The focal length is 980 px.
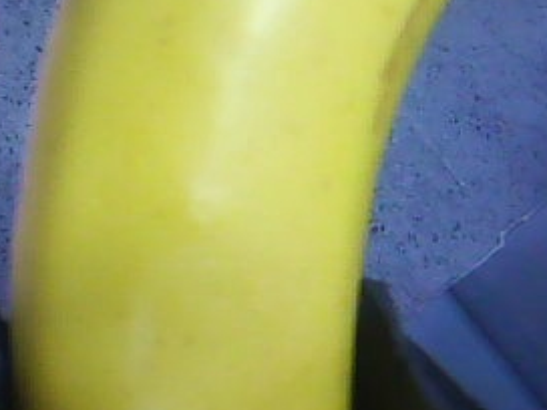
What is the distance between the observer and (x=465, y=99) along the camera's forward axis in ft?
1.415

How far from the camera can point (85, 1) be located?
0.101 meters

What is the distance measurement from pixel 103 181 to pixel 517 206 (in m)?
0.336

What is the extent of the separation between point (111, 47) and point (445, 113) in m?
0.336

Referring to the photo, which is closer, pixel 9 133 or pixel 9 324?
pixel 9 324

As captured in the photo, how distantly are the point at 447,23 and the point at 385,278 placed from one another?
14.5 centimetres

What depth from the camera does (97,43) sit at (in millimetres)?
99

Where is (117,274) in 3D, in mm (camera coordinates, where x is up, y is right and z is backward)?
(-7, -15, -96)

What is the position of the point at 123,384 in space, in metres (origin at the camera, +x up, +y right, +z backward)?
(-0.018, -0.015, -0.097)

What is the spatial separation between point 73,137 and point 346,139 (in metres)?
0.028

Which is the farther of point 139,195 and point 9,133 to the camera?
point 9,133

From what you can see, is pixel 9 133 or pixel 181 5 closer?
pixel 181 5

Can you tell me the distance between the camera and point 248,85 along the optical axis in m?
0.097

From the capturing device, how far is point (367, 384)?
0.113m

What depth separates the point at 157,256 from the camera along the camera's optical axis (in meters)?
0.096

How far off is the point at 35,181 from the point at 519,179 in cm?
34.2

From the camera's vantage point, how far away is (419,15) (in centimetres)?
10.8

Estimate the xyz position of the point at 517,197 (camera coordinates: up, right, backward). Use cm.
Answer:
(0.3, 10.0, -41.4)

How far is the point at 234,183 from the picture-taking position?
9.7cm

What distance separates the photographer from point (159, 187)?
0.314 ft

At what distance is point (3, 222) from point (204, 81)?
9.07 inches
